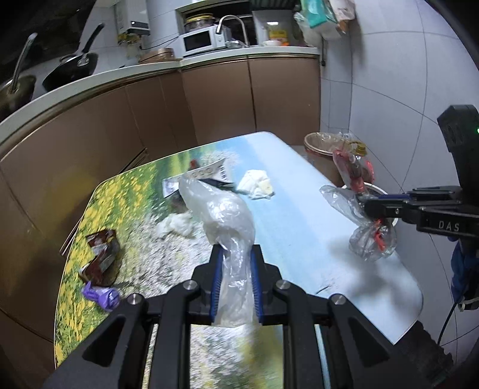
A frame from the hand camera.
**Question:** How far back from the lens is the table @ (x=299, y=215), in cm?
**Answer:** 27.6

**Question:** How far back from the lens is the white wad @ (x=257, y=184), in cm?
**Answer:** 33.2

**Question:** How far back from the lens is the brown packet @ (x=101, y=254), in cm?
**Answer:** 21.2

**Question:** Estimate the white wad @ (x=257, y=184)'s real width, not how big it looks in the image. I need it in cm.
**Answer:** 6.2

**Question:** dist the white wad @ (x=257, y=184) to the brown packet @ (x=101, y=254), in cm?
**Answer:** 28.9

